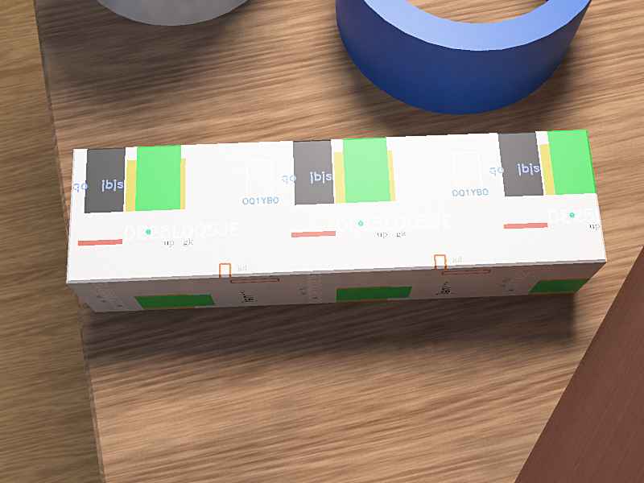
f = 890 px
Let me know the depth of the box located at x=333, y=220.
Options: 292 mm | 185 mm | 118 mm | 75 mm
292 mm
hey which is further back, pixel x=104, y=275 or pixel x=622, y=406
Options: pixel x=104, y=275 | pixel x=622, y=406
pixel x=104, y=275
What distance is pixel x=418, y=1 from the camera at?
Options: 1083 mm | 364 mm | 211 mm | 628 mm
364 mm
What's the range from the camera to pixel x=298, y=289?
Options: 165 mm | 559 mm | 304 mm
304 mm
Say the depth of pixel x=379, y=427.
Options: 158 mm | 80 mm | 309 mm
309 mm
